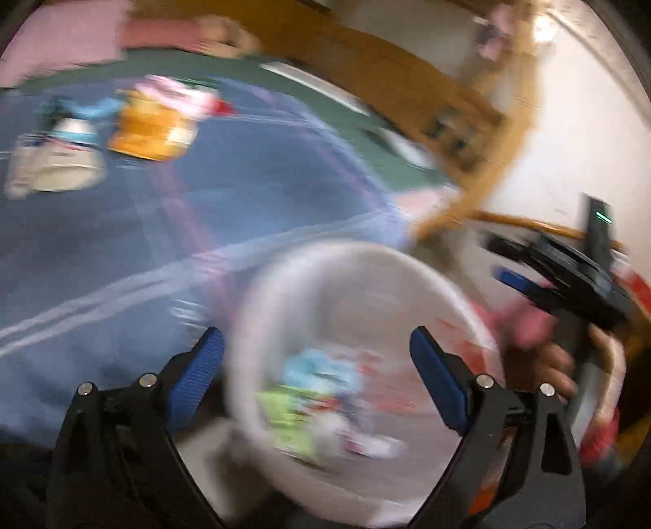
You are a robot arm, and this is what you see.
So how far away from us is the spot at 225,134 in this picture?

35.8 cm.

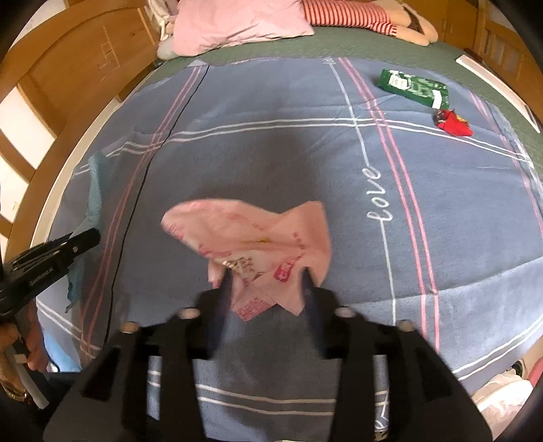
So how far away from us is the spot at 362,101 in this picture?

25.7 cm.

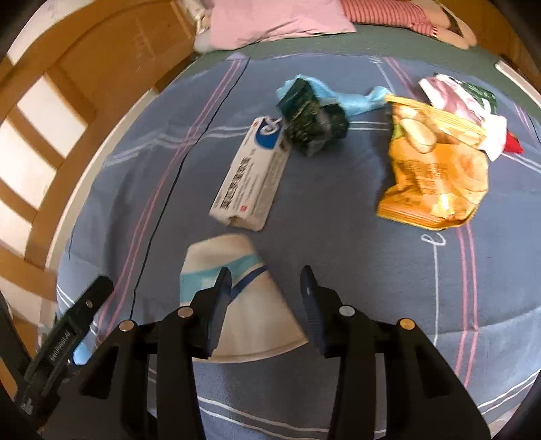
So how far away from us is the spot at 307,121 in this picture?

17.5 cm.

